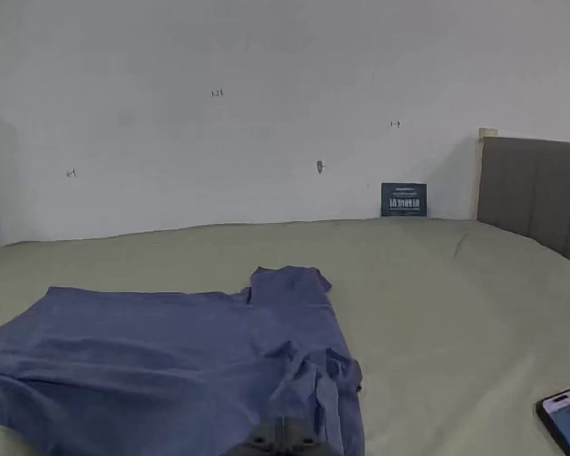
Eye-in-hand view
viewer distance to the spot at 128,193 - 112.7 centimeters
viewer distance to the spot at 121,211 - 114.4 centimeters
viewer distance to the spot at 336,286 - 54.7 centimeters
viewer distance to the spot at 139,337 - 40.2 centimeters
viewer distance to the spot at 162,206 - 114.1 centimeters
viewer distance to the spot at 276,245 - 81.3 centimeters
